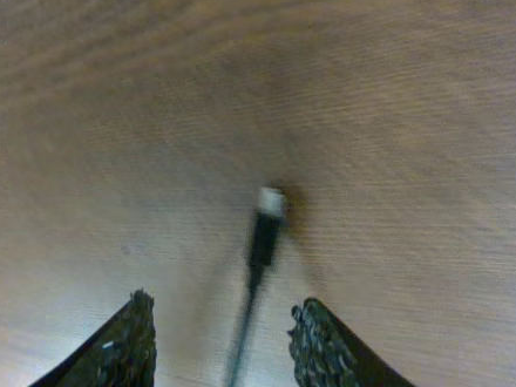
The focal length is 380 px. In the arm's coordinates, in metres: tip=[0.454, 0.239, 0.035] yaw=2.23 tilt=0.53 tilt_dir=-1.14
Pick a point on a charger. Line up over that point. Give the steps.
Charger: at (263, 244)
Spot straight below the gripper: (295, 241)
Gap right in the image ~ -0.007 m
Gap up in the image ~ 0.002 m
Image right, in the arm's axes = (cos(yaw), sin(yaw)) = (cos(2.23), sin(2.23)) = (-0.612, 0.790)
Image up, in the arm's axes = (-sin(yaw), cos(yaw)) = (-0.790, -0.612)
Move = gap right * image right + gap up * image up = -0.007 * (-0.612, 0.790) + 0.002 * (-0.790, -0.612) = (0.003, -0.007) m
Target = tip + move = (0.454, 0.239) + (0.003, -0.007) = (0.457, 0.232) m
Length of the move = sqrt(0.003**2 + (-0.007)**2) = 0.008 m
Already lined up (within 0.02 m)? 0.008 < 0.02, so yes
